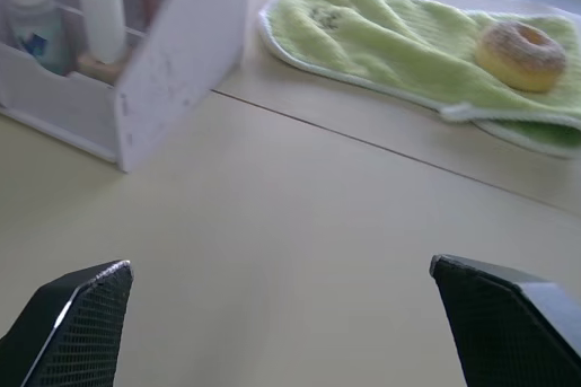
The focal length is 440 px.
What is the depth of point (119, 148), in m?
0.310
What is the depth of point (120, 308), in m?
0.094
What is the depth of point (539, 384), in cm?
6.6
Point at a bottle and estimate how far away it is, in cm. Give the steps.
Pixel: (35, 17)
Endpoints: (11, 29), (61, 16)
Size in pixels = sqrt((61 - 11)^2 + (29 - 16)^2) = 52 px
Actual size ≈ 3.3 cm
Distance = focal length * actual size / size in pixels = 440 * 3.3 / 52 = 27.9 cm
